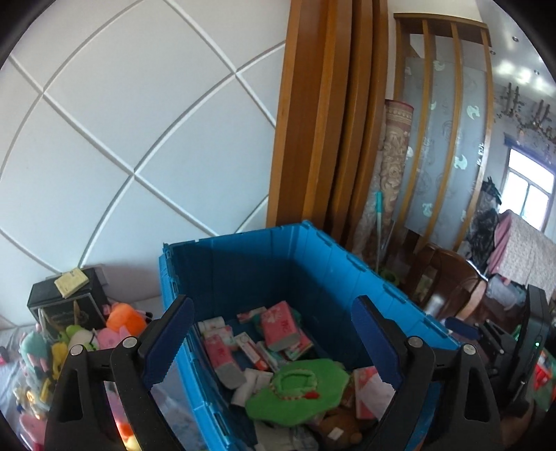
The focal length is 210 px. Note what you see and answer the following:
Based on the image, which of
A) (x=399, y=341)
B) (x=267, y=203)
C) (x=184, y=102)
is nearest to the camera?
(x=399, y=341)

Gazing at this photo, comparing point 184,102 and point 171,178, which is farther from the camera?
point 171,178

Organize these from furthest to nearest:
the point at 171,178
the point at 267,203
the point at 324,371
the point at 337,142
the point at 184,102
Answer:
the point at 267,203, the point at 337,142, the point at 171,178, the point at 184,102, the point at 324,371

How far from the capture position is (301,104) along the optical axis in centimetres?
57.1

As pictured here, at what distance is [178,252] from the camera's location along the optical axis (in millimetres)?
478

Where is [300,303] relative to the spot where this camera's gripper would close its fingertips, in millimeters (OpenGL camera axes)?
(85, -178, -534)

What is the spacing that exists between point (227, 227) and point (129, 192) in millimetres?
372

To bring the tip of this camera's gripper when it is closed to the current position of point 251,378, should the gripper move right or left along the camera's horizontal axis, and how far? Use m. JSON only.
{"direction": "left", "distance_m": 0.056}

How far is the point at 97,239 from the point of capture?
49.3 centimetres

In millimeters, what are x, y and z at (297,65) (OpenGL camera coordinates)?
(70, 517, -489)

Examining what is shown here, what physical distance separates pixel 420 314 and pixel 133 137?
79.9 cm

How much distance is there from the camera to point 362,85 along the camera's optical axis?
605 millimetres

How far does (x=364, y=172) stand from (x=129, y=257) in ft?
3.171

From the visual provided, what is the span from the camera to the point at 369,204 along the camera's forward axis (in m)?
0.993

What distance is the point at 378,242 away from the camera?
3.647 ft

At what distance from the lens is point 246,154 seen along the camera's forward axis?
0.680 metres

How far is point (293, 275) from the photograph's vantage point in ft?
2.247

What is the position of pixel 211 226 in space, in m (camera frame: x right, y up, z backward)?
(-0.221, 0.037, -0.731)

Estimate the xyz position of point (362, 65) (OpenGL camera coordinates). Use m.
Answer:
(0.331, 0.642, -0.558)

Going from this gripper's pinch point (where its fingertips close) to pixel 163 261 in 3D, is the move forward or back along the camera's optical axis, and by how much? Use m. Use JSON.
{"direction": "forward", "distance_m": 0.288}

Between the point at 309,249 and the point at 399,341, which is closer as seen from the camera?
the point at 399,341

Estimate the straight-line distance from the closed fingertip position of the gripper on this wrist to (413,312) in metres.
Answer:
0.362

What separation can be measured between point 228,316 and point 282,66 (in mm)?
869

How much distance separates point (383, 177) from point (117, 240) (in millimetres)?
1202

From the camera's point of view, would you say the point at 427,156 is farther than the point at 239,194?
Yes

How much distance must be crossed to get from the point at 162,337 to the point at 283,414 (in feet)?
1.261

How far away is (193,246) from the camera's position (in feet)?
1.622
